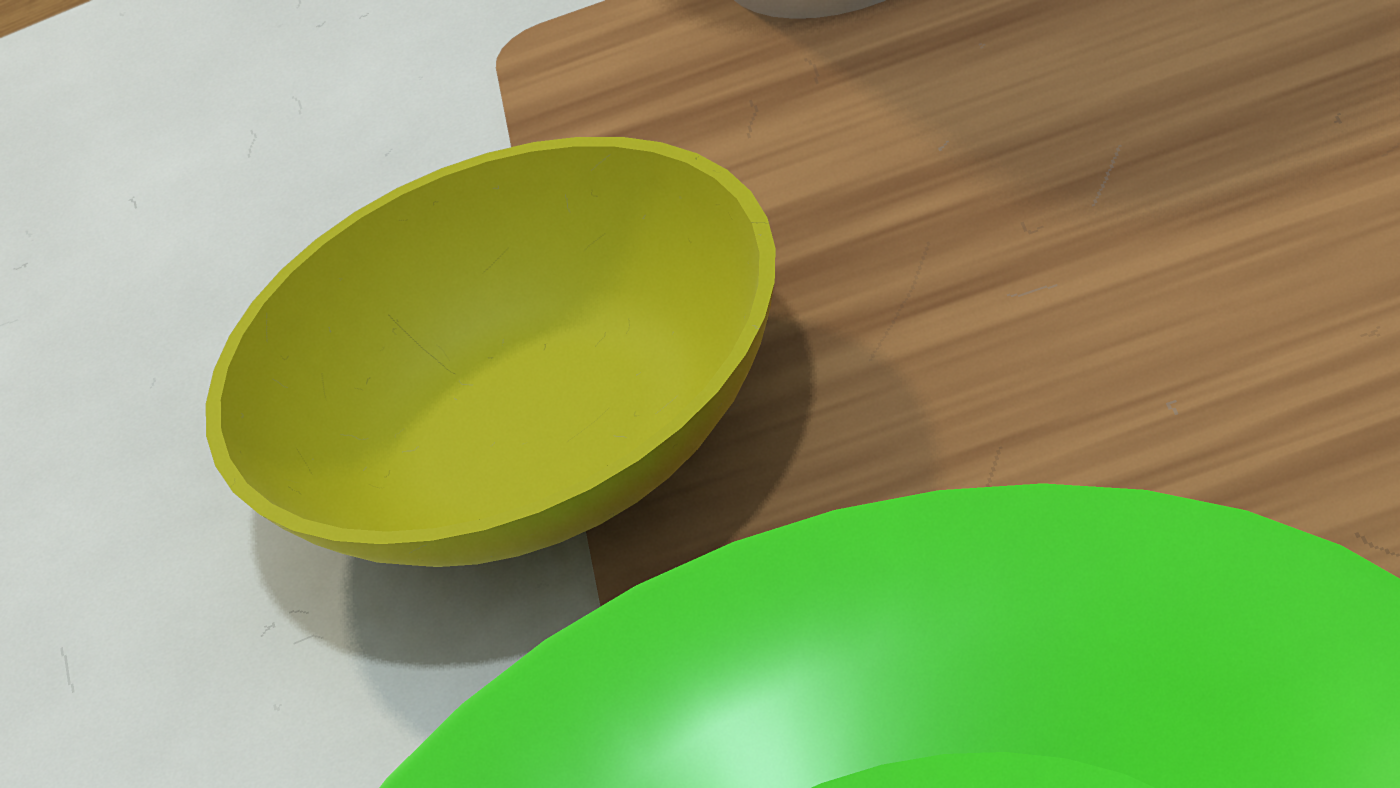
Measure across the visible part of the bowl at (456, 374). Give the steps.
True size: about 10.7 cm
Endpoints: (225, 480), (770, 232)
Size in pixels = sqrt((770 - 225)^2 + (480 - 232)^2) = 599 px
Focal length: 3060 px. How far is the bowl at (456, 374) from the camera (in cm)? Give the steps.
Distance from the camera = focal length * true size / size in pixels = 3060 * 10.7 / 599 = 54.7 cm
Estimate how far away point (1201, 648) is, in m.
0.471
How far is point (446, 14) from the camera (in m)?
0.703
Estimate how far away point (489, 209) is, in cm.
60.0
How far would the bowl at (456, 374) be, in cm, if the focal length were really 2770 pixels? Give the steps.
Distance from the camera = focal length * true size / size in pixels = 2770 * 10.7 / 599 = 49.5 cm
